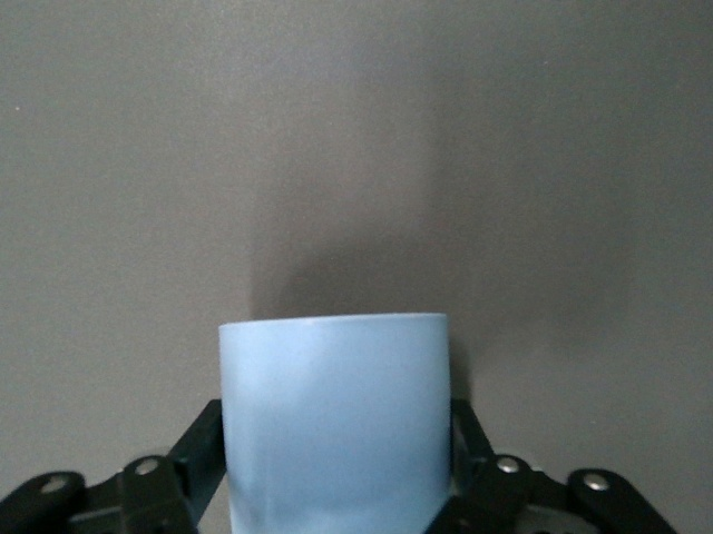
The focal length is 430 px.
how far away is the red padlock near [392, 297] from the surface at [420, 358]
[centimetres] Not in frame.
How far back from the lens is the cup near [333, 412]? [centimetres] Roughly 11.1cm.
